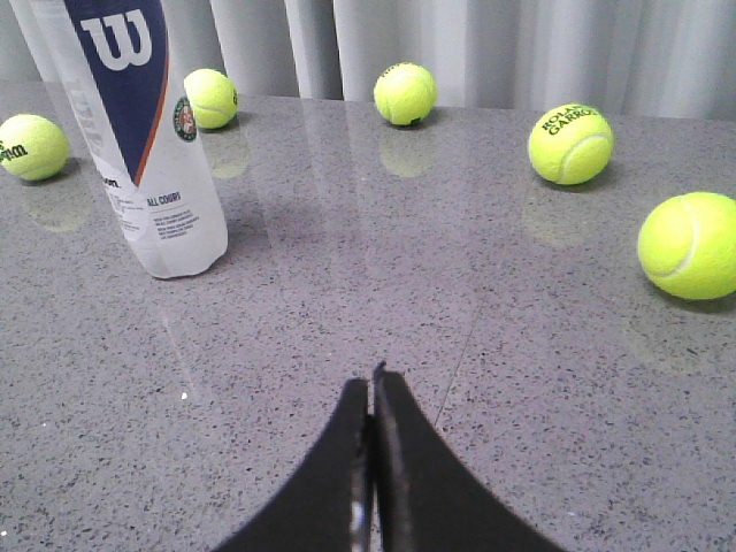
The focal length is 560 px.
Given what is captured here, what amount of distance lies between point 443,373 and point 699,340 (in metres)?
0.14

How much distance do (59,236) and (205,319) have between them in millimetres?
208

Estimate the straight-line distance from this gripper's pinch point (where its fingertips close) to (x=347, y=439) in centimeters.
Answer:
3.1

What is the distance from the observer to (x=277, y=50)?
2.418 ft

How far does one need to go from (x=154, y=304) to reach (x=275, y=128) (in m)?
0.32

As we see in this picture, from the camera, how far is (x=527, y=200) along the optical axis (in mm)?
461

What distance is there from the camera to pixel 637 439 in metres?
0.27

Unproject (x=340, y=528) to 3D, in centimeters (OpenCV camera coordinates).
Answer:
(-0.4, 3.1, 6.6)

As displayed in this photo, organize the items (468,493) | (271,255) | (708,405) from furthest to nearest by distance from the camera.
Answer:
(271,255), (708,405), (468,493)

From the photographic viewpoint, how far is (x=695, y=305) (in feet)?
1.11

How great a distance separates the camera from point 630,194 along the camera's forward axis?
45.3 cm

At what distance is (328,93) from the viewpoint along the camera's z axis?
74.2cm

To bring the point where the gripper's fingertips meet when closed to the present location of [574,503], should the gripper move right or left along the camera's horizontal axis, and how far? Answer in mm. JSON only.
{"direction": "right", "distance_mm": 87}

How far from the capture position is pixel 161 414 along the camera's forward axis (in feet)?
1.03

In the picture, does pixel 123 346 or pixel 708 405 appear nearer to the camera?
pixel 708 405

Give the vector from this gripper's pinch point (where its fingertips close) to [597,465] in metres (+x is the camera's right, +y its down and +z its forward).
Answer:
(0.102, 0.060, 0.143)

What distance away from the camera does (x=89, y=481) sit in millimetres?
282

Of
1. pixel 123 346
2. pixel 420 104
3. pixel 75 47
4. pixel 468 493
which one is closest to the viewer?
pixel 468 493

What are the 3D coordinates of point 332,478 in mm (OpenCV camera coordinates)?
(-5, 29, 77)

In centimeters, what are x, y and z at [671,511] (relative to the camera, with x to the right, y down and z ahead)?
(12.6, 10.4, 23.9)

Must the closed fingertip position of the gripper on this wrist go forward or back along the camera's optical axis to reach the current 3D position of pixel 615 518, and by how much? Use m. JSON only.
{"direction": "forward", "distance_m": 0.122}

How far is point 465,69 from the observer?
62.3 cm

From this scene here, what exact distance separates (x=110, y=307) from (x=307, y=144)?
0.29 metres

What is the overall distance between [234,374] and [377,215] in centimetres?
19.2

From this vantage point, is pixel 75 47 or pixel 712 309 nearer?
pixel 75 47

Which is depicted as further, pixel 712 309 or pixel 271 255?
pixel 271 255

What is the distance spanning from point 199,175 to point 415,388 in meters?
0.21
